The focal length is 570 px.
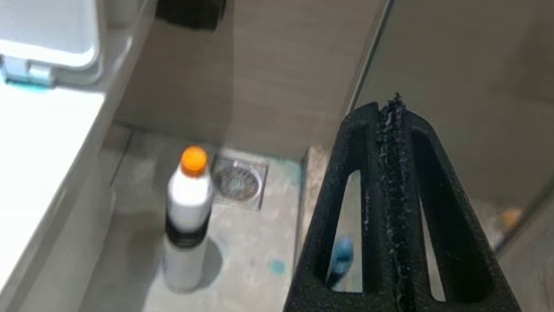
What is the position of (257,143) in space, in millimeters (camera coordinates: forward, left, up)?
(1073, 32, 22)

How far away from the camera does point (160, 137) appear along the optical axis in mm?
1083

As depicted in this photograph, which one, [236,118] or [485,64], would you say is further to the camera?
[236,118]

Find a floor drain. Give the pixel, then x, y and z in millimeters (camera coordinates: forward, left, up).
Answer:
[238, 180], at (1052, 65, -45)

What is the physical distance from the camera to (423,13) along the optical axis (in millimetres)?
793

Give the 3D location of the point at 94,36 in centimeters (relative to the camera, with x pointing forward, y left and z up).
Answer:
(53.6, 16.1, 10.7)

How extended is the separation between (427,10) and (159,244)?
0.542m

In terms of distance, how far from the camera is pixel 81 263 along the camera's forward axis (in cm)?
82.4

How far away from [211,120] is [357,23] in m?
0.324

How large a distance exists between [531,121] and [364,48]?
11.57 inches

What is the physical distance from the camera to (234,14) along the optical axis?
0.892 m

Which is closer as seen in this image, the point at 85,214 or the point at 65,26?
the point at 65,26

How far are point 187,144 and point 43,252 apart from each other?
546 millimetres

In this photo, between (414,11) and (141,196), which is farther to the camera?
(141,196)

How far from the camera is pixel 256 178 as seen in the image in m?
1.062

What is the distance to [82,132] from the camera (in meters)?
0.557

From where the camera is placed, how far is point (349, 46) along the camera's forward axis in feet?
2.955

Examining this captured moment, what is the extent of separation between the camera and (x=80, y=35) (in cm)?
53.7
